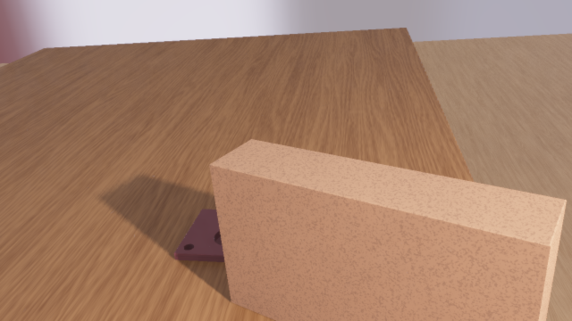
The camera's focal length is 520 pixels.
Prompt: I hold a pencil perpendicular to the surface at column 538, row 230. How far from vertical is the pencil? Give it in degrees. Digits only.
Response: 0

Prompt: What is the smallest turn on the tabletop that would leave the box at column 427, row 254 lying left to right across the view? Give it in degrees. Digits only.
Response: 34

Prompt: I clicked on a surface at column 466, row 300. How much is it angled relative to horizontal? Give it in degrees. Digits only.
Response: 90

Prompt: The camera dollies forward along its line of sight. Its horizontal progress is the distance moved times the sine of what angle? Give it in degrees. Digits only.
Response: 65

